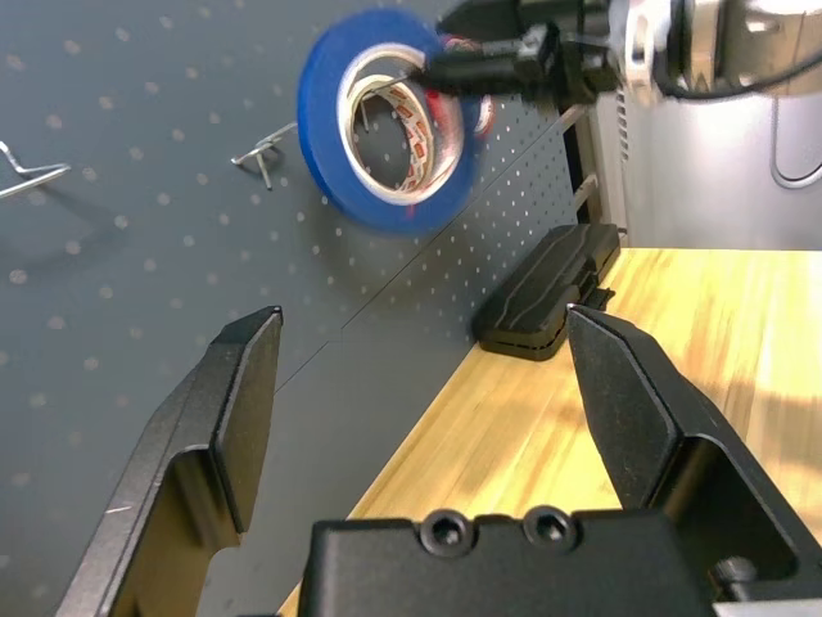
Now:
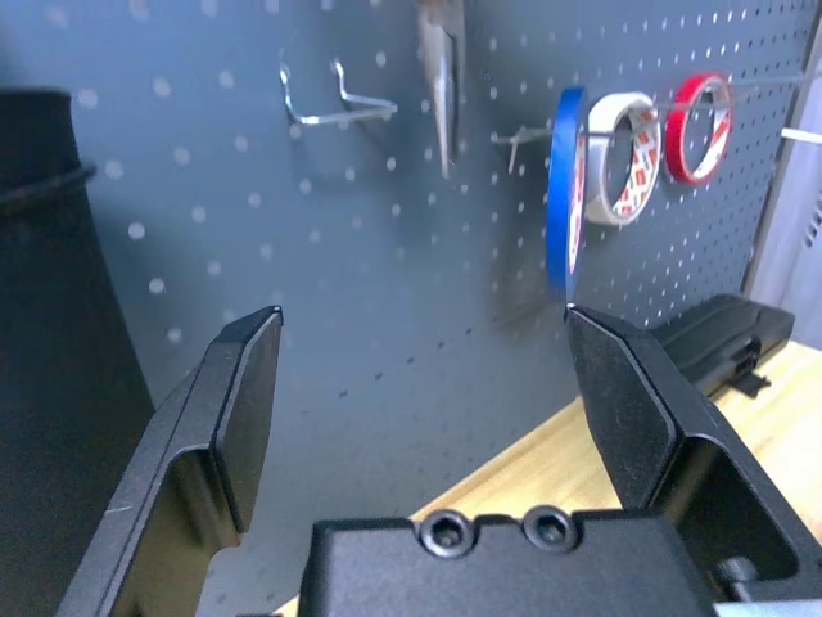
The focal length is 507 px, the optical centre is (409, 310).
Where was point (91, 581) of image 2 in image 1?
on the gripper
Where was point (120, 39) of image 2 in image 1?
out of view
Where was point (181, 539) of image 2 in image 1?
on the gripper
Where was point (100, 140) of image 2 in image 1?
out of view
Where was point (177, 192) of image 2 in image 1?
out of view
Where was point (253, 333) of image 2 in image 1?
on the gripper
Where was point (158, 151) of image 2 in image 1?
out of view
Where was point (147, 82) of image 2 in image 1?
out of view
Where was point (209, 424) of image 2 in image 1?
on the gripper
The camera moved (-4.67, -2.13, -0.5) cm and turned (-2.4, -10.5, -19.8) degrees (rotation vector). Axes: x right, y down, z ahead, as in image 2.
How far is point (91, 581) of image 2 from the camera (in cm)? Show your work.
In image 1: it moves with the camera, so can't triangulate
Depth ≈ 5.9 cm
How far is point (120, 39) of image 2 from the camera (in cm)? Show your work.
In image 1: out of view, so can't triangulate
Depth ≈ 16.7 cm
